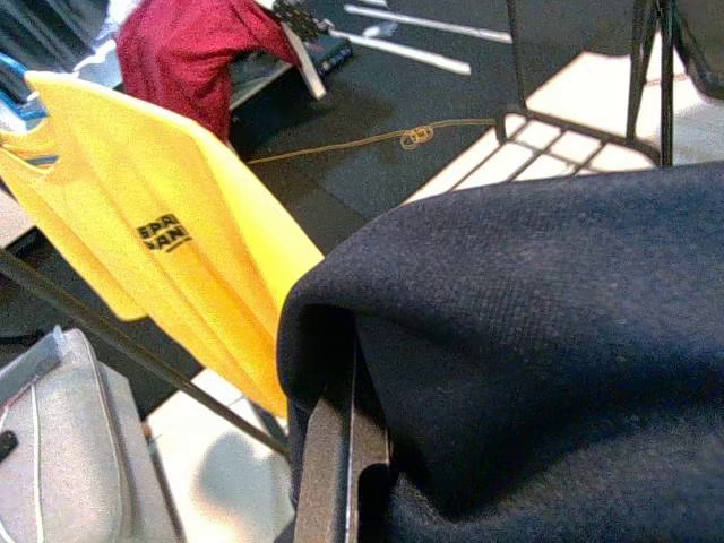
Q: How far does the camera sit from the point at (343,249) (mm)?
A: 82 mm, roughly.
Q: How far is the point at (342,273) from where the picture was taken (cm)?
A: 7.5 cm.
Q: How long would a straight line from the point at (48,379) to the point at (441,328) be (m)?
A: My estimate is 1.045 m.
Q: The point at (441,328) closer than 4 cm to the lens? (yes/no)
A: No.
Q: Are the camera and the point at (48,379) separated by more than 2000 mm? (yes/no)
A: No.
